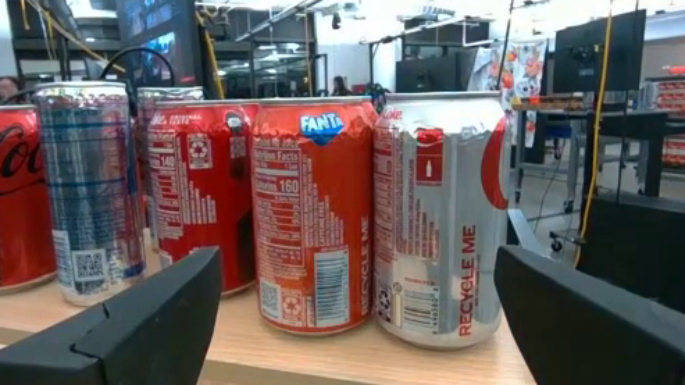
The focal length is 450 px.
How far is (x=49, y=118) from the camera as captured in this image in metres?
0.256

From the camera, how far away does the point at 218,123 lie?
262 millimetres

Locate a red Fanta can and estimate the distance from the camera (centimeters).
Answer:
(318, 210), 22.0 centimeters

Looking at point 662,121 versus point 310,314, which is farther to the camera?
point 662,121

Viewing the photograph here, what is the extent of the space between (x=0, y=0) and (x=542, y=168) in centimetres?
612.8

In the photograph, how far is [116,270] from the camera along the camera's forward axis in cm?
27.8

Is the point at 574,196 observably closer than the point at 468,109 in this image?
No

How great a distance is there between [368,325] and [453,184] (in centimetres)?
9.5

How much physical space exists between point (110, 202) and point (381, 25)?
5.594 m

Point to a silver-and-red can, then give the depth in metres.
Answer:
[445, 223], 0.206 metres

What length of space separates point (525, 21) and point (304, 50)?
2.712m

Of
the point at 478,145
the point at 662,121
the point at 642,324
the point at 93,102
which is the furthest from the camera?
the point at 662,121

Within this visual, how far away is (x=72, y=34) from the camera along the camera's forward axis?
15.044 feet

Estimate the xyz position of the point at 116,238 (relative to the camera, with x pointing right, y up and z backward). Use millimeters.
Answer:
(-143, -29, -277)

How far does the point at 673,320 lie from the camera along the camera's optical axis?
0.070m

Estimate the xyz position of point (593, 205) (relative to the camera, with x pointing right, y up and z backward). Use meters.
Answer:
(1.298, -0.064, -2.386)

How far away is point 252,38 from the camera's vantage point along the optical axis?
523.9 centimetres

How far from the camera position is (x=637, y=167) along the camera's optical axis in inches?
118.28

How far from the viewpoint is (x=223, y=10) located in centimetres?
518.5
